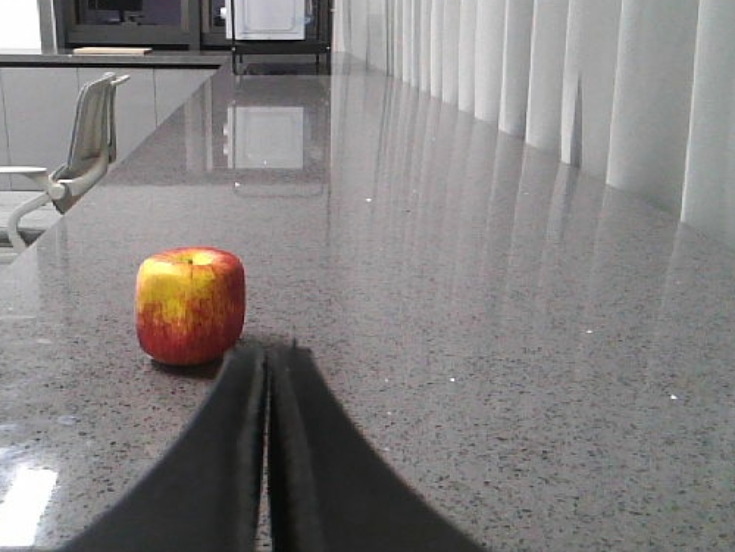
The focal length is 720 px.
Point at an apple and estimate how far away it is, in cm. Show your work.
Location: (190, 305)
Edges: (191, 248), (191, 365)
Size in the image = 365 − 248 = 117 px
True size ≈ 7.4 cm
Depth = focal length × true size ÷ size in the image = 720 × 7.4 ÷ 117 = 45.5 cm
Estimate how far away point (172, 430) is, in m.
0.380
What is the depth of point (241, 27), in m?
2.791
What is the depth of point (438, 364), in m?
0.454
